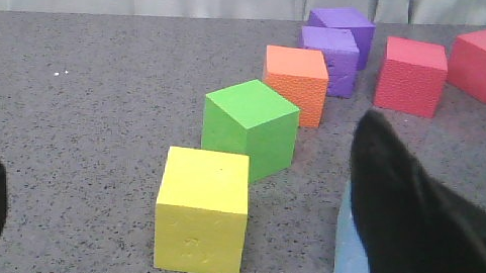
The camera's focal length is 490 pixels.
Input: A mislabeled point sits on the big orange cube at (296, 73) although it was supposed to mark the yellow cube at (202, 201). Is the mistake an offset to the left or right?
a: right
b: left
Output: a
Input: If the arm is centered on the yellow cube at (202, 201) and needs to be centered on the big orange cube at (296, 73), does it move left or right in the camera view?
a: right
b: left
Output: a
Input: If this image were displayed normally, would the purple cube at (346, 17) show up on the right or left half?
a: right
b: left
Output: a
Input: If you covered the right half of this photo with your hand, would most of the purple cube at (346, 17) still be visible?
a: yes
b: no
Output: b
Input: If this photo were rotated 180 degrees, which would then sit nearer the top edge, the purple cube at (346, 17) or the yellow cube at (202, 201)?
a: the purple cube
b: the yellow cube
Output: b
